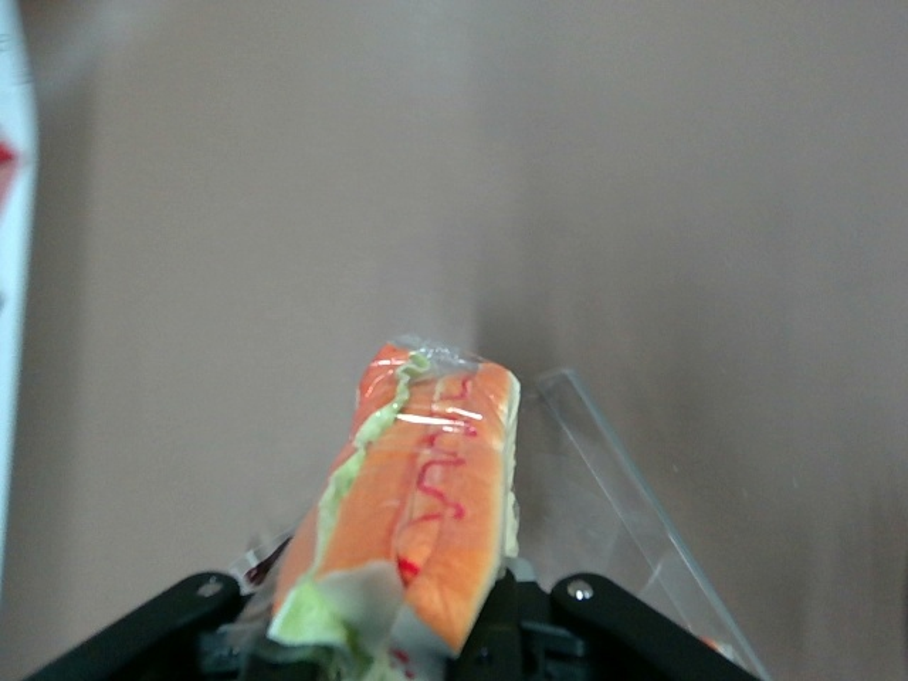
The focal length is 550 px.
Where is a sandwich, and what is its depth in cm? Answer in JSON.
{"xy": [389, 571], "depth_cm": 8.9}
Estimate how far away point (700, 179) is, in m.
0.372
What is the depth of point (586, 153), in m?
0.381
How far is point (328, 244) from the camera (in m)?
0.395
